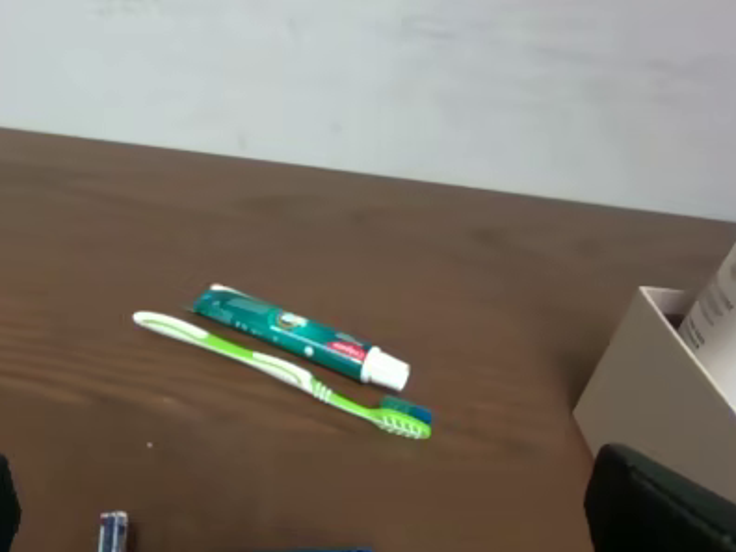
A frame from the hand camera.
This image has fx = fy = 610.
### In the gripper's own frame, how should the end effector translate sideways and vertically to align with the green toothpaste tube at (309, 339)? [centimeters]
Go 1.3 cm right and 12.4 cm down.

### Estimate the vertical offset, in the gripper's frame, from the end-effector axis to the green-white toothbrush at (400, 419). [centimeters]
You'd move 14.4 cm down.

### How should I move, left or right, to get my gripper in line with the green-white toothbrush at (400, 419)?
Going by the photo, right.

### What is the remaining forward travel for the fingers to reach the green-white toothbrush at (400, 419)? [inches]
Around 7.2 in forward.

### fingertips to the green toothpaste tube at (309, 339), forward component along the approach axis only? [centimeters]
About 23.1 cm along the axis.

